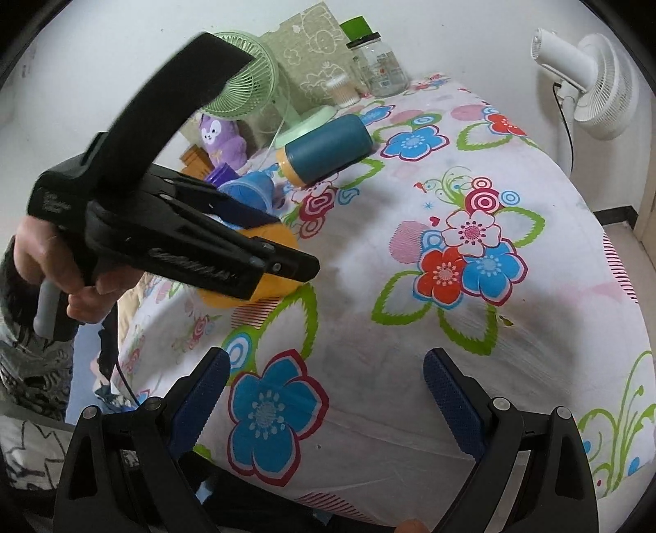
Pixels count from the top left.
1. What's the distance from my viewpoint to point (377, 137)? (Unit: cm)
29.3 cm
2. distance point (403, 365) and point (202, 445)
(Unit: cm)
16.7 cm
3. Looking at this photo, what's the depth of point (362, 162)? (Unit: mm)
266 mm
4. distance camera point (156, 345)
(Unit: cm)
29.1 cm
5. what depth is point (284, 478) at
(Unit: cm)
11.1 cm
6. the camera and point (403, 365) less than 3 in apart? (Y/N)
N
